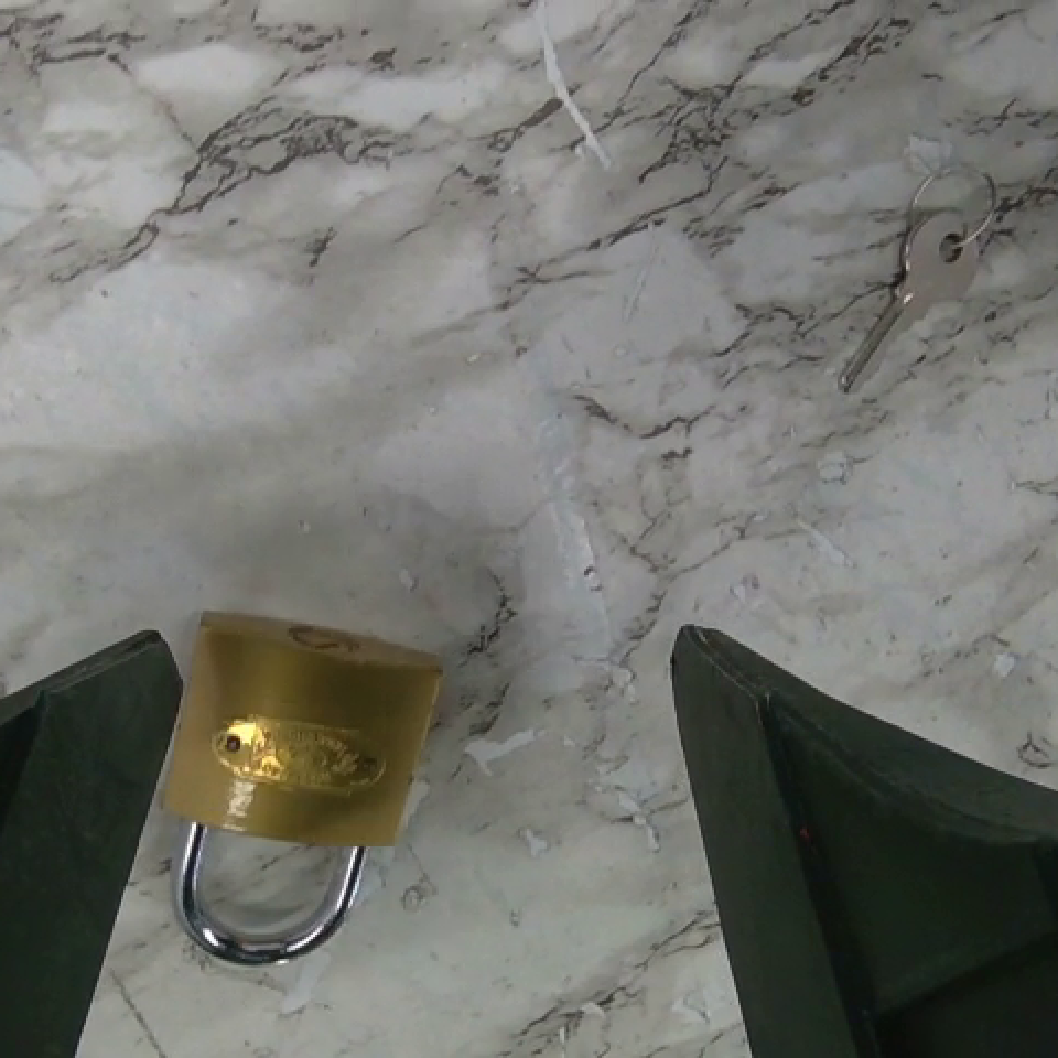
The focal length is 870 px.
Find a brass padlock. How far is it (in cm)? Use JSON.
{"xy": [303, 732], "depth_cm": 16.4}
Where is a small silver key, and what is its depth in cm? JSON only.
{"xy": [937, 263], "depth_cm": 18.8}
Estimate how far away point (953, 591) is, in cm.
20.7
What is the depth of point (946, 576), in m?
0.206
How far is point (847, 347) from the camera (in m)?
0.188
